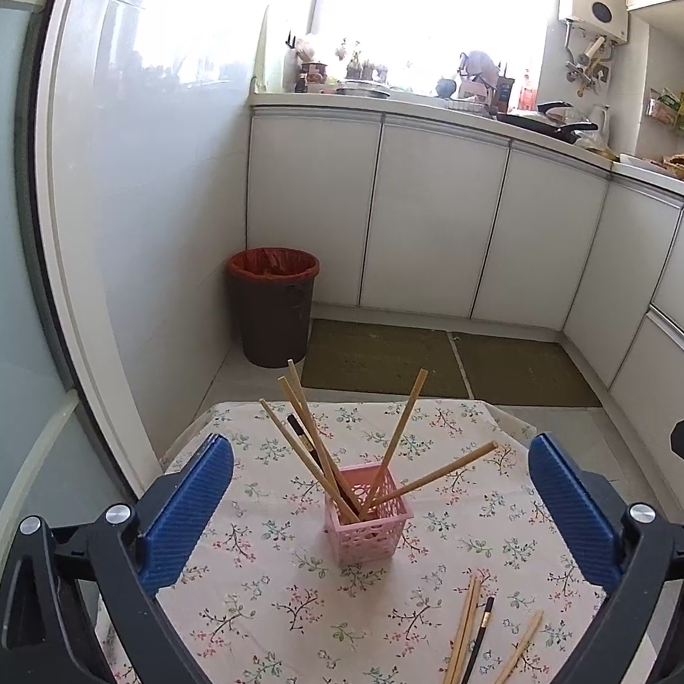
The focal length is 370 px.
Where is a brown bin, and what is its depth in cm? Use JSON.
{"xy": [274, 314], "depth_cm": 96.2}
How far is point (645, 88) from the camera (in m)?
0.987
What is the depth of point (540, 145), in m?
0.974
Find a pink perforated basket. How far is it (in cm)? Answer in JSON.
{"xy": [370, 526], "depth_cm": 30.9}
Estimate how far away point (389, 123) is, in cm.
94.4
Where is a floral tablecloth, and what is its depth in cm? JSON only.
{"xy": [265, 613], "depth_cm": 28.6}
